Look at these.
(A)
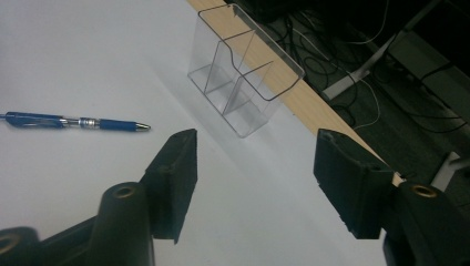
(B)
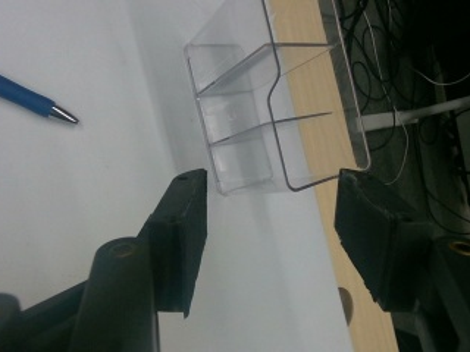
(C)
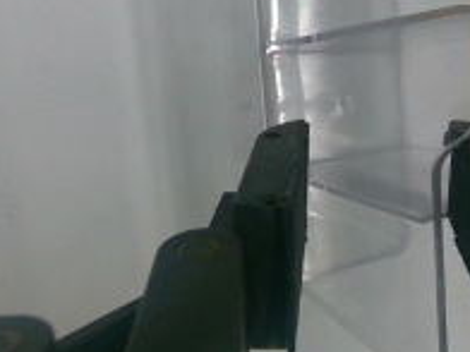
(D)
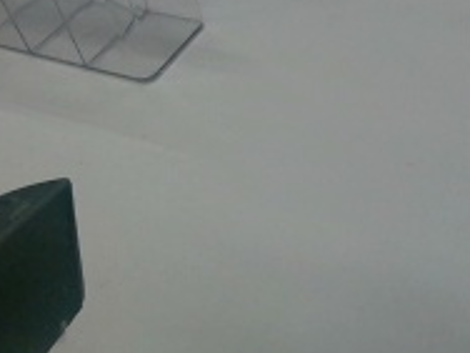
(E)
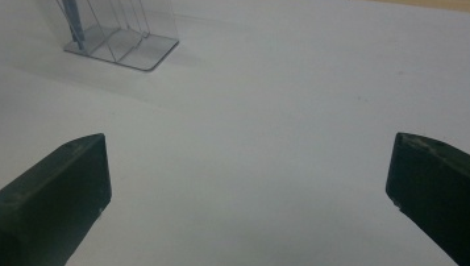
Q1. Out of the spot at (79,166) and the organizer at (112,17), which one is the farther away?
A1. the organizer at (112,17)

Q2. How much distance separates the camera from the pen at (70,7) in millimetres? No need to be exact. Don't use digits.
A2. two hundred forty-eight millimetres

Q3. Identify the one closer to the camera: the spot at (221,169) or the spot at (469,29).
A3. the spot at (221,169)

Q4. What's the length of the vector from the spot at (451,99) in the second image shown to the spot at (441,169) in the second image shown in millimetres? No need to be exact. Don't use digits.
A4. three hundred ninety-four millimetres

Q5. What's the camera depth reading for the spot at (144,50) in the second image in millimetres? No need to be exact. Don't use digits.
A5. two hundred thirty-six millimetres

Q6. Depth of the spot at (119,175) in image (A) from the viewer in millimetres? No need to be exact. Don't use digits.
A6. two hundred fifty-four millimetres

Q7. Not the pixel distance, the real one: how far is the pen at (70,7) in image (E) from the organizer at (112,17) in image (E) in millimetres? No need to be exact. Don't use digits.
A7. forty-four millimetres

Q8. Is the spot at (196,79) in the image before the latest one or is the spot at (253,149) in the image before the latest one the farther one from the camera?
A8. the spot at (196,79) in the image before the latest one

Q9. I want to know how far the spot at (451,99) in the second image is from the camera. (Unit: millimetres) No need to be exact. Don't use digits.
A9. one thousand four hundred seventy-one millimetres

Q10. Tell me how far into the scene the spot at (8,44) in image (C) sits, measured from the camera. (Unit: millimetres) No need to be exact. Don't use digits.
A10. one hundred forty-six millimetres

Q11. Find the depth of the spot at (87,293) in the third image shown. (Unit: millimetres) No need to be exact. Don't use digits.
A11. one hundred sixty-two millimetres

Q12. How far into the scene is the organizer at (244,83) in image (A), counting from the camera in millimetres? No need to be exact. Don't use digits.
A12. two hundred sixty-one millimetres

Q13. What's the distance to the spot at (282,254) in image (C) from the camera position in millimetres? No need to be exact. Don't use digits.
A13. seventy-four millimetres

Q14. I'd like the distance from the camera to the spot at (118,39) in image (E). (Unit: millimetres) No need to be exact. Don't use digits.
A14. two hundred sixty-seven millimetres

